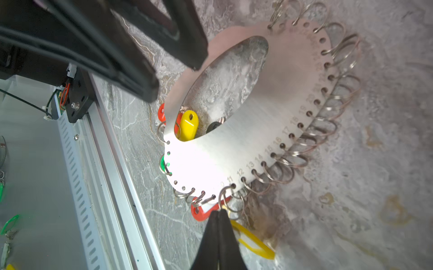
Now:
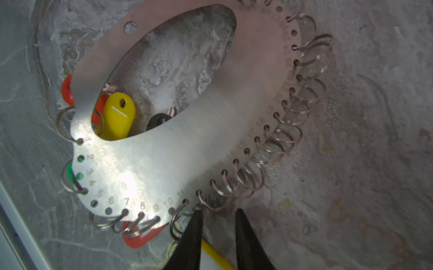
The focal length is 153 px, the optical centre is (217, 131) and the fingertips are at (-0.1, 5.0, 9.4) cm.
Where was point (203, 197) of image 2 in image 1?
[246, 183]
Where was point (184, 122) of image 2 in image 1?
[231, 126]
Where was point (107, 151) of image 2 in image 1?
[183, 148]
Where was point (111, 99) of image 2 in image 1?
[184, 115]
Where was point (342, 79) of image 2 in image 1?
[385, 71]
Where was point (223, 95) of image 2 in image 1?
[260, 103]
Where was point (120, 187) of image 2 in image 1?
[190, 172]
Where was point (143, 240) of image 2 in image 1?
[204, 215]
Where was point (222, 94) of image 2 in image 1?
[259, 102]
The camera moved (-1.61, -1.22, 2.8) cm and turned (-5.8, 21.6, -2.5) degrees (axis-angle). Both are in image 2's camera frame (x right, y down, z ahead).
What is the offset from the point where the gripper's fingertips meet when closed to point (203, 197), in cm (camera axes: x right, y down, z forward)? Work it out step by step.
Same point in image 1: (246, 183)
Lens distortion: small
Without the rotation = (246, 183) rotated by (5.8, -21.6, 2.5) degrees = (186, 166)
Shift in y = 166 - 197 = -31 px
Pixels from centre = 166 - 131 = 35 px
Depth = (focal length · move down - pixels from centre · move ahead) / shift = (153 · (-1.22) - 35 · 2.8) / (-31) = (-186.66 - 98) / (-31) = -284.66 / (-31) = 9.2 cm
Right of the camera ≈ -0.9 cm
Down from the camera ≈ 3.8 cm
Offset = (right, down, depth) - fingertips = (-0.9, 3.8, 9.2) - (-0.1, 5.0, 9.4) = (-0.8, -1.2, -0.2) cm
Between the fingers? maybe
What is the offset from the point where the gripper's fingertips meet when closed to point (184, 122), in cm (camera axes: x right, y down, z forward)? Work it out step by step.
Same point in image 1: (231, 126)
Lens distortion: small
Without the rotation = (231, 126) rotated by (5.8, -21.6, 2.5) degrees = (172, 109)
Shift in y = 109 - 122 = -13 px
Pixels from centre = 109 - 131 = -22 px
Depth = (focal length · move down - pixels from centre · move ahead) / shift = (153 · (-1.22) - (-22) · 2.8) / (-13) = (-186.66 - (-61.6)) / (-13) = -125.06 / (-13) = 9.6 cm
Right of the camera = (x - centre x) · depth / focal length = (184 - 217) · 9.6 / 153 = -2.1 cm
Down from the camera = (y - centre y) · depth / focal length = (122 - 131) · 9.6 / 153 = -0.6 cm
Offset = (right, down, depth) - fingertips = (-2.1, -0.6, 9.6) - (-0.1, 5.0, 9.4) = (-2.0, -5.6, 0.2) cm
Between the fingers? no
